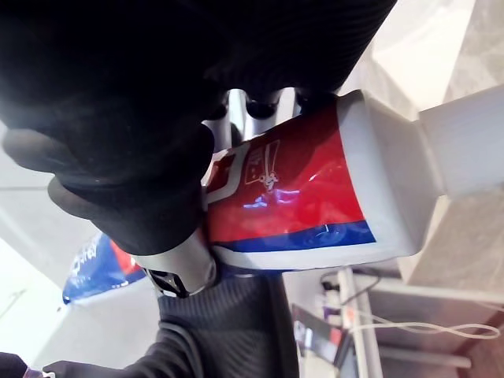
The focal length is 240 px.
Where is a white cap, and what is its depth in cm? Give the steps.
Location: (464, 142)
Endpoints: (460, 98), (489, 186)
Size in pixels = sqrt((489 - 460)^2 + (186 - 98)^2) = 93 px
Real size ≈ 2.8 cm
Distance = focal length * real size / size in pixels = 240 * 2.8 / 93 = 7.2 cm
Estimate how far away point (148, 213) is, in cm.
6.4
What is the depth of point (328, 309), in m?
0.912
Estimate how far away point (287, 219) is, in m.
0.077
